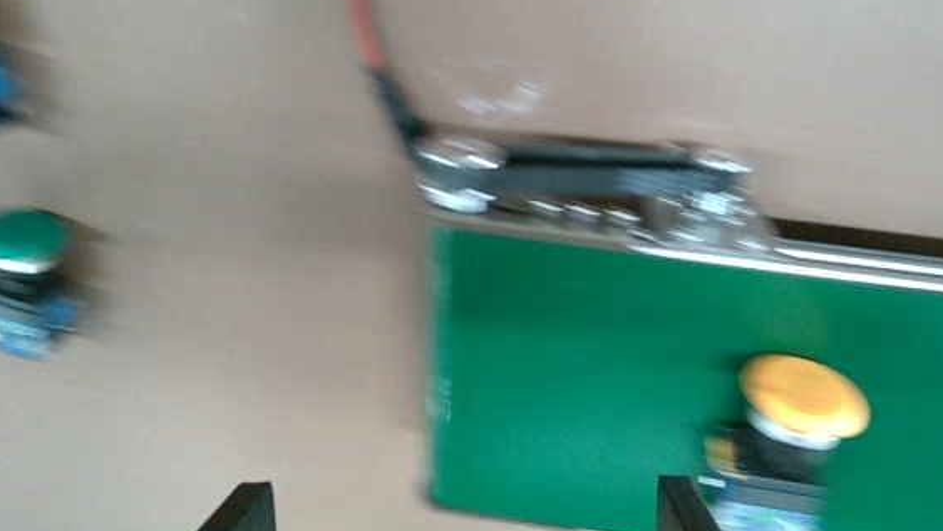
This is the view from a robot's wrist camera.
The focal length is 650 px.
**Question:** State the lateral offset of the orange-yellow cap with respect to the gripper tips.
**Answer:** right 120 mm

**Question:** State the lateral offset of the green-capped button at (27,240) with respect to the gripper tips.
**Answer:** left 236 mm

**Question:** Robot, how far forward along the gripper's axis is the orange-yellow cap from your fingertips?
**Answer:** about 84 mm

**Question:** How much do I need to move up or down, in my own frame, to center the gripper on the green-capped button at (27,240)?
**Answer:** up 52 mm

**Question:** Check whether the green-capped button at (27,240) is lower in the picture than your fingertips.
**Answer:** no

